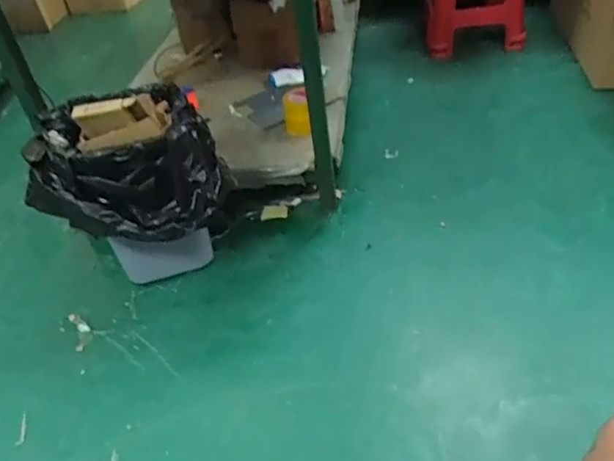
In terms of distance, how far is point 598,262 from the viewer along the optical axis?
122.1 cm

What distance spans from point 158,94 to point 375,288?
66.1 cm

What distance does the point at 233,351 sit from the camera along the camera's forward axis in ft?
3.748

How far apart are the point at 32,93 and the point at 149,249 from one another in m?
0.499

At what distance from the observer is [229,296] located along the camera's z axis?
1271 mm

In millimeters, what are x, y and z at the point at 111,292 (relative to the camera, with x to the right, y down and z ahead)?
(-485, 153, 1362)

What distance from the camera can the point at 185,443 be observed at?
100.8 cm

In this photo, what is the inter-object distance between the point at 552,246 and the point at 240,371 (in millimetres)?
765

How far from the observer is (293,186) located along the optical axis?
1438mm

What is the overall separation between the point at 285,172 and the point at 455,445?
767 millimetres

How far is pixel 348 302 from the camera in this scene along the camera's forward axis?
1.217 metres

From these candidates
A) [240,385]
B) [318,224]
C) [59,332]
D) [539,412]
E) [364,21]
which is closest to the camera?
[539,412]

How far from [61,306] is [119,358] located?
245 mm

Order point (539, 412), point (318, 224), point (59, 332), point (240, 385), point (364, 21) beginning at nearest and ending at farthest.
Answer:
point (539, 412), point (240, 385), point (59, 332), point (318, 224), point (364, 21)

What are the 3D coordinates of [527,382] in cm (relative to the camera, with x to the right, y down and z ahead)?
(42.5, 29.3, 105.9)

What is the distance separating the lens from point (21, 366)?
1201 millimetres

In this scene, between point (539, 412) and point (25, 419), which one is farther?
point (25, 419)

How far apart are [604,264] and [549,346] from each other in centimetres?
23.3

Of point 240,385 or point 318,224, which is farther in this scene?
point 318,224

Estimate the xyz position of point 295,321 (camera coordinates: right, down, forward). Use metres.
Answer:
(-0.024, 0.193, 1.175)

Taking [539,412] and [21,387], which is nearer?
[539,412]

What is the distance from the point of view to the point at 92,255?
4.896 feet

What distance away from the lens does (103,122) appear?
1.106 m
